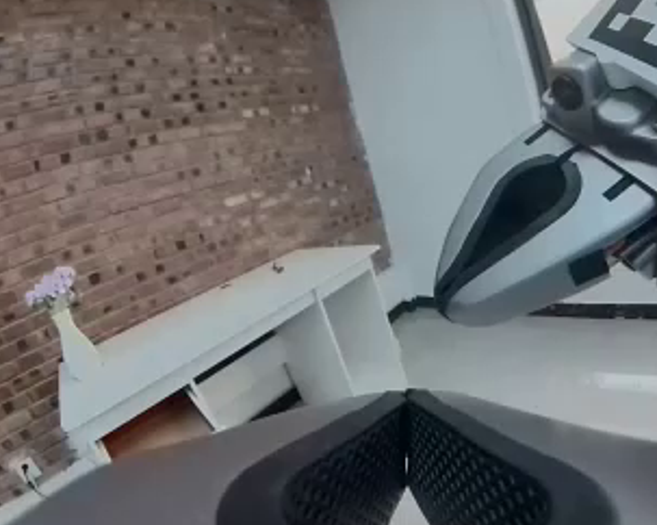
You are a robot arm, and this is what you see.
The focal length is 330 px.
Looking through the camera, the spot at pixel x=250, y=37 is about 161 centimeters away.
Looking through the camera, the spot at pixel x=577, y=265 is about 11 centimeters away.
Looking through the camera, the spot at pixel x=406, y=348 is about 194 centimeters away.
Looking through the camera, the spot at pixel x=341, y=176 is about 206 centimeters away.
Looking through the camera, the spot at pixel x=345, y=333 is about 166 centimeters away.
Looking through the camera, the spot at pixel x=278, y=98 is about 175 centimeters away.
